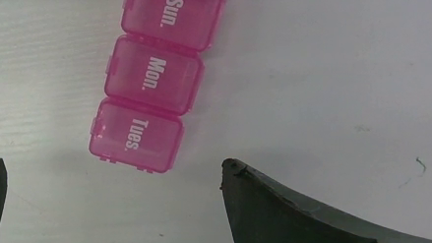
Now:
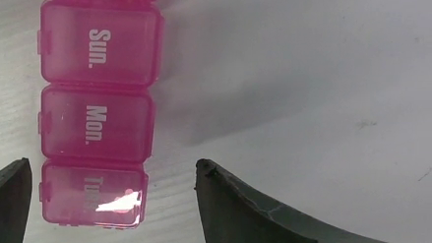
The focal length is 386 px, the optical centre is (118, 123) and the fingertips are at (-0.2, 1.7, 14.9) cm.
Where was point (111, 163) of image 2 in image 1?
[157, 110]
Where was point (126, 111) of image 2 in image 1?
[180, 68]
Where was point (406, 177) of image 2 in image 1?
[390, 182]
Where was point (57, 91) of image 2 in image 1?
[129, 41]
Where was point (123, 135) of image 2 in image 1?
[173, 87]
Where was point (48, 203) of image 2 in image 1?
[96, 136]
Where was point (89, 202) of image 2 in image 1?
[131, 141]
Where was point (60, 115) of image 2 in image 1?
[126, 61]
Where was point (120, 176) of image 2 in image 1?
[162, 123]
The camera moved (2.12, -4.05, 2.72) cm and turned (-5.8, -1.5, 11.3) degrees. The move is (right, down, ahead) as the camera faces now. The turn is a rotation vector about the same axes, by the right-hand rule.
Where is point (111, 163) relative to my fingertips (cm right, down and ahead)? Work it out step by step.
Same point in image 1: (157, 110)
Lens distortion: small
With the camera's turn undone = (157, 110) rotated by (5.8, 1.5, -11.3) degrees = (160, 62)
Disparity in y = 62 - 163 = -101 px
Pixels from centre = 62 - 123 = -61 px
Depth = (focal length * move down - pixels from centre * move ahead) / disparity = (386 * (-4.05) - (-61) * 2.72) / (-101) = (-1563.3 - (-165.92)) / (-101) = -1397.38 / (-101) = 13.8 cm
Right of the camera = (x - centre x) * depth / focal length = (111 - 118) * 13.8 / 386 = -0.3 cm
Down from the camera = (y - centre y) * depth / focal length = (163 - 123) * 13.8 / 386 = 1.4 cm
Offset = (right, down, depth) - fingertips = (-0.3, 1.4, 13.8) - (-0.2, 1.7, 14.9) = (-0.1, -0.3, -1.1) cm
Between the fingers? maybe
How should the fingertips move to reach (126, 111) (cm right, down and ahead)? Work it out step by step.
Same point in image 1: (180, 68)
Lens distortion: small
With the camera's turn undone = (180, 68) rotated by (5.8, 1.5, -11.3) degrees = (176, 15)
Disparity in y = 15 - 111 = -96 px
Pixels from centre = 15 - 123 = -108 px
Depth = (focal length * move down - pixels from centre * move ahead) / disparity = (386 * (-4.05) - (-108) * 2.72) / (-96) = (-1563.3 - (-293.76)) / (-96) = -1269.54 / (-96) = 13.2 cm
Right of the camera = (x - centre x) * depth / focal length = (126 - 118) * 13.2 / 386 = 0.3 cm
Down from the camera = (y - centre y) * depth / focal length = (111 - 123) * 13.2 / 386 = -0.4 cm
Offset = (right, down, depth) - fingertips = (0.3, -0.4, 13.2) - (-0.2, 1.7, 14.9) = (0.5, -2.1, -1.7) cm
Between the fingers? no
